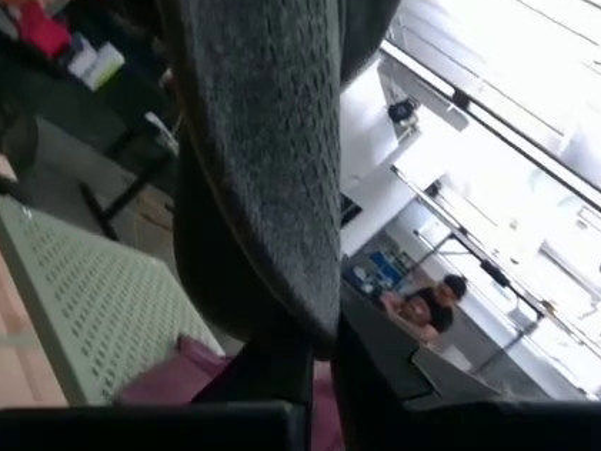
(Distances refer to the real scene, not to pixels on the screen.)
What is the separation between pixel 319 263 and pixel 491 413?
55 mm

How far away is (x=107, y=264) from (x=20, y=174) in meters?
2.141

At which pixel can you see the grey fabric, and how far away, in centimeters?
(264,137), 7.8 centimeters

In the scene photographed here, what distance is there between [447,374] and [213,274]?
5.1cm

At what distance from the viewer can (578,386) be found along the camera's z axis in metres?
3.733

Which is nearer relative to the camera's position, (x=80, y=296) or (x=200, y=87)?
(x=200, y=87)

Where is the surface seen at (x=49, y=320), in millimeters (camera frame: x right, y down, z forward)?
(-160, 60, 286)

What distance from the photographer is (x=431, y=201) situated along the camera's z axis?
410.6cm

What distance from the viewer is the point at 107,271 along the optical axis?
406 millimetres

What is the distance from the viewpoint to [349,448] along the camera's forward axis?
0.081 m

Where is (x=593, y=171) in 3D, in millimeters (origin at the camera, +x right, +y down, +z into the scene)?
(2048, -376, 3314)

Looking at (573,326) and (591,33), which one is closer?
(591,33)

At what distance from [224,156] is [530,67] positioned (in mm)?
3565

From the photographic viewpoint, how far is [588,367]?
3726 millimetres

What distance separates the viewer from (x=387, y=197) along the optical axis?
4224 millimetres

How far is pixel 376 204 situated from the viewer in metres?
4.229

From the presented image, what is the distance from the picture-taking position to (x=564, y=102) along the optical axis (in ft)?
10.165

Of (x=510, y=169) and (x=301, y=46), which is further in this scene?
(x=510, y=169)
